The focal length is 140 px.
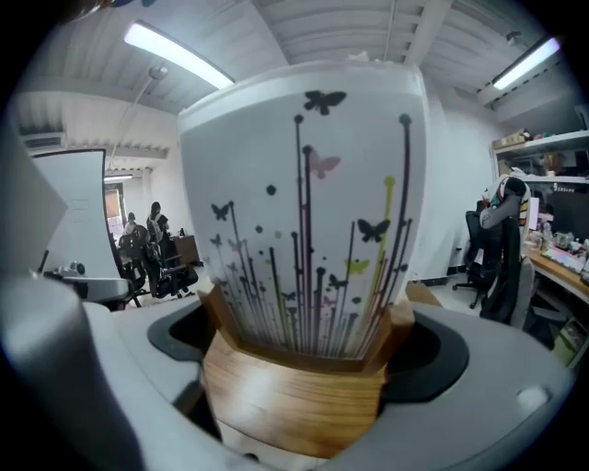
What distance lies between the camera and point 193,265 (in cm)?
289.0

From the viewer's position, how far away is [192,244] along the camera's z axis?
282.4 cm
